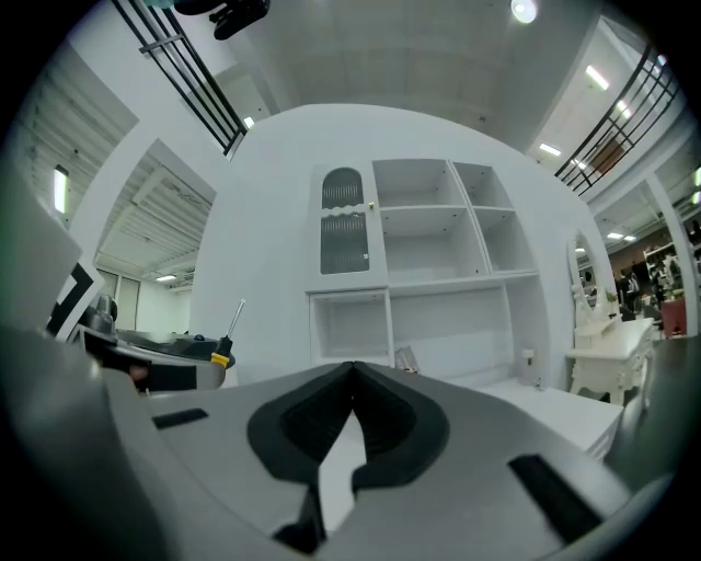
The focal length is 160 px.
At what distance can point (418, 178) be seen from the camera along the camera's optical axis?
0.826 meters

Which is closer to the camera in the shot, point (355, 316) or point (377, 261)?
point (377, 261)

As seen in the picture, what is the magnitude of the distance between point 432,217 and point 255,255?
1067 millimetres

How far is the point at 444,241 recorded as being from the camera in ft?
2.762

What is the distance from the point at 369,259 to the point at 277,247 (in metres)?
0.682

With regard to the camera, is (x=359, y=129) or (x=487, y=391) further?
(x=359, y=129)

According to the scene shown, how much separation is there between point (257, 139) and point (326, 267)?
2.051 meters

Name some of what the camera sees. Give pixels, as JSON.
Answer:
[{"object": "screwdriver", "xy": [223, 350]}]

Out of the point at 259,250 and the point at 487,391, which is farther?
the point at 259,250

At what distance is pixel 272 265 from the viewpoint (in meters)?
0.960

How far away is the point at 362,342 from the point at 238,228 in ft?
3.935

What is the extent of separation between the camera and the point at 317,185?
2.367 feet

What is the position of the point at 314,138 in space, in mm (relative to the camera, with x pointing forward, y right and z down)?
(1232, -362, -1307)

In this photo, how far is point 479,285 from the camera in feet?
2.130

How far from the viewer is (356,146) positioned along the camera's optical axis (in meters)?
1.130

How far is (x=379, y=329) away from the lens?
2.543ft

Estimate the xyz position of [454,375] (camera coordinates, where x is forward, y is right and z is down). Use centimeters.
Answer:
(68.1, 49.9, 47.8)

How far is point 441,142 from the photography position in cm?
105.8
